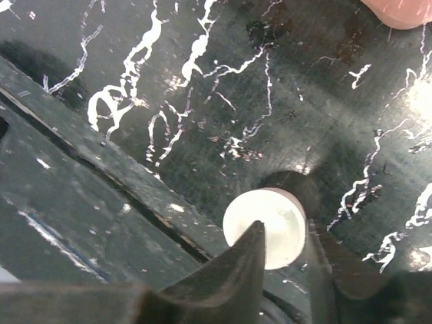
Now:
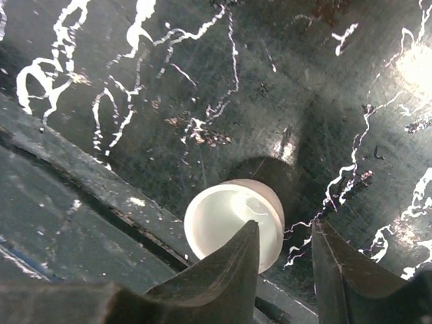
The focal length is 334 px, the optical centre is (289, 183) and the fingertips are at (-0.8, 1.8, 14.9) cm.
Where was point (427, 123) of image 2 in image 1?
[428, 146]
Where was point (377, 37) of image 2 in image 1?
[386, 75]
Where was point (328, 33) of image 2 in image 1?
[346, 71]
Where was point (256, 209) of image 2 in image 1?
[283, 215]
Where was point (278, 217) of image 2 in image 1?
[301, 222]
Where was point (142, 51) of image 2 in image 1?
[193, 81]
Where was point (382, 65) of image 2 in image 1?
[390, 97]
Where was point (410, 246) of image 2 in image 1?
[414, 251]
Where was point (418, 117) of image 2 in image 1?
[420, 141]
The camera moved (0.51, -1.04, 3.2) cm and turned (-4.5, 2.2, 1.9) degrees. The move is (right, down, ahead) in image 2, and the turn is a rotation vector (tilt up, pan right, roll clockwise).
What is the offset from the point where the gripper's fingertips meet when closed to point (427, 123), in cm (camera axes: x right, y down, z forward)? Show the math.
Match in image 1: (428, 146)
Lens distortion: small
Without the rotation = (428, 146) rotated by (4.5, -2.2, -1.9) degrees = (413, 116)
Disparity in x = 413 - 427 = -14 px
Pixels from centre = 413 - 289 = 124 px
Depth = (focal length * move right - pixels from centre * move ahead) / disparity = (334 * 0.51 - 124 * 3.2) / (-14) = (170.34 - 396.8) / (-14) = -226.46 / (-14) = 16.2 cm
Right of the camera = (x - centre x) * depth / focal length = (427 - 289) * 16.2 / 334 = 6.7 cm
Down from the camera = (y - centre y) * depth / focal length = (123 - 183) * 16.2 / 334 = -2.9 cm
Offset = (right, down, depth) - fingertips = (6.7, -2.9, 16.2) - (-0.8, 1.8, 14.9) = (7.5, -4.7, 1.3) cm
Would closing now pinch that exact spot? no
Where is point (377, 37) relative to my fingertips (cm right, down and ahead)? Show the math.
Match in image 1: (386, 75)
Lens distortion: small
Without the rotation = (386, 75) rotated by (4.5, -2.2, -1.9) degrees = (371, 43)
Disparity in x = 371 - 377 = -6 px, too small to triangulate
Estimated depth ≈ 15.5 cm
Right of the camera = (x - centre x) * depth / focal length = (377 - 289) * 15.5 / 334 = 4.1 cm
Down from the camera = (y - centre y) * depth / focal length = (37 - 183) * 15.5 / 334 = -6.8 cm
Offset = (right, down, depth) - fingertips = (4.1, -6.8, 15.5) - (-0.8, 1.8, 14.9) = (4.9, -8.6, 0.6) cm
Would closing now pinch that exact spot? no
